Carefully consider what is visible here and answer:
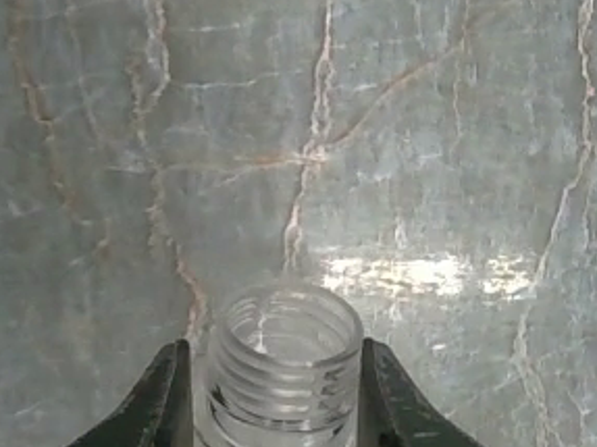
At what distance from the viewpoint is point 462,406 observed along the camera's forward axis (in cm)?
23.4

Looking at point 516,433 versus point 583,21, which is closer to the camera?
point 583,21

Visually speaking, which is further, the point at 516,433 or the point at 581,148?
the point at 516,433

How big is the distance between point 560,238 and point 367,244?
0.06 metres

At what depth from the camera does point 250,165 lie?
8.05 inches

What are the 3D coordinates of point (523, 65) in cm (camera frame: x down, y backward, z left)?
(-4.0, -20.9, -5.7)

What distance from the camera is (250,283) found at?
0.21 metres

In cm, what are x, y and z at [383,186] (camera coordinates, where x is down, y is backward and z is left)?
(-1.0, -21.2, -2.2)

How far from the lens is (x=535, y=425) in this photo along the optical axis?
24.0cm

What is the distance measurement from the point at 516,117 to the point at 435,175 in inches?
1.01

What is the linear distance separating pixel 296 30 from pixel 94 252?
7.4 cm

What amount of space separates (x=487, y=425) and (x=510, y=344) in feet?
0.09

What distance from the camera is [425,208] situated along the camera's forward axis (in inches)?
8.48

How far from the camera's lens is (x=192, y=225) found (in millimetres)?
206

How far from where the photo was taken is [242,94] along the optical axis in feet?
0.66

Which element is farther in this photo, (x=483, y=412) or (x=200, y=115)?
(x=483, y=412)

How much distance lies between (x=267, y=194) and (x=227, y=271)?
0.02 meters

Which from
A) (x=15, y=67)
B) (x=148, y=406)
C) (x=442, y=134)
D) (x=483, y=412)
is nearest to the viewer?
(x=148, y=406)

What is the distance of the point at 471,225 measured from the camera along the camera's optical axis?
21.9cm

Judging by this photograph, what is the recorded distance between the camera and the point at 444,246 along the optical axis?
219 mm

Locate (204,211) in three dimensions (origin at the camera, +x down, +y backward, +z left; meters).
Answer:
(-0.003, -0.206, 0.024)

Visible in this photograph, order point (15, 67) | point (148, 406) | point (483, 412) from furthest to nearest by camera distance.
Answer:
point (483, 412), point (15, 67), point (148, 406)

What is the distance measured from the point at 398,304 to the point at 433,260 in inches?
0.60
